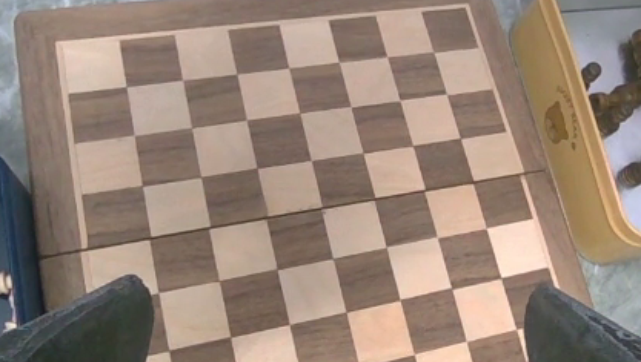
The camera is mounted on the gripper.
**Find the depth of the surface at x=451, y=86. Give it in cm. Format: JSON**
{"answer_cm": 40.9}

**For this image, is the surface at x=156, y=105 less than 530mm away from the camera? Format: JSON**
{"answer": true}

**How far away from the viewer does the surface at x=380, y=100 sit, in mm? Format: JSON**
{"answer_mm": 398}

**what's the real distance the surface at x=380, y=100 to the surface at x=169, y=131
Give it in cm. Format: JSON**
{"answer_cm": 12.3}

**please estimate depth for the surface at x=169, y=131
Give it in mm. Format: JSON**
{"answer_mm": 372}

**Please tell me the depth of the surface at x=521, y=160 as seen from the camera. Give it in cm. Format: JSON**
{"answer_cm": 39.8}

